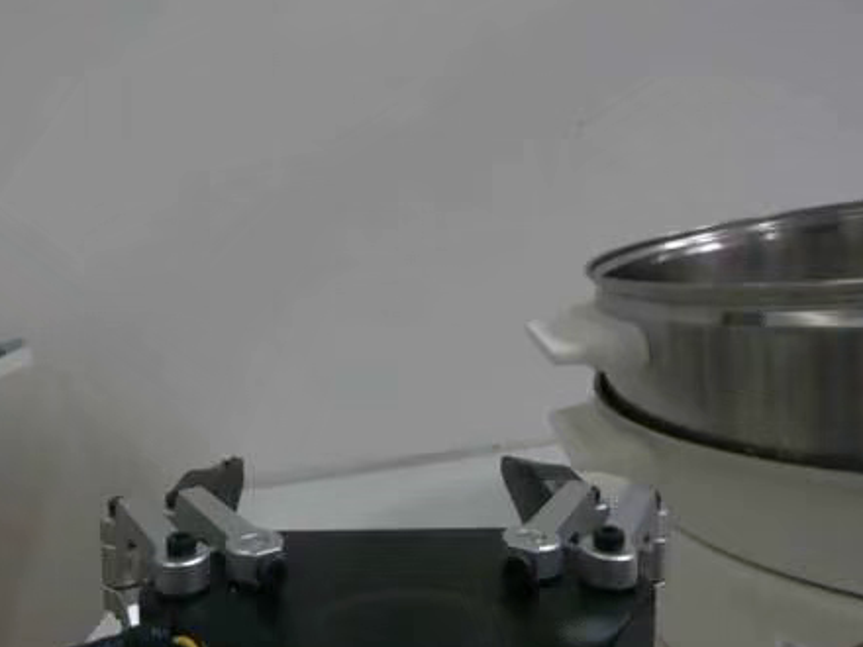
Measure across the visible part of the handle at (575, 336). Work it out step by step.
Real size ≈ 6.0 cm
Endpoints: (530, 336), (644, 336)
Size in the image = 644 - 530 = 114 px
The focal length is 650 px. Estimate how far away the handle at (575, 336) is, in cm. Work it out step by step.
Depth = focal length * real size / size in the image = 650 * 6.0 / 114 = 34.2 cm
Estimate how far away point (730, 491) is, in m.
0.282
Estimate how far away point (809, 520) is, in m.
0.257
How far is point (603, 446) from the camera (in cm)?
33.8
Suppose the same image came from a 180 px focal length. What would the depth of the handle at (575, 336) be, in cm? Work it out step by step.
Depth = focal length * real size / size in the image = 180 * 6.0 / 114 = 9.5 cm
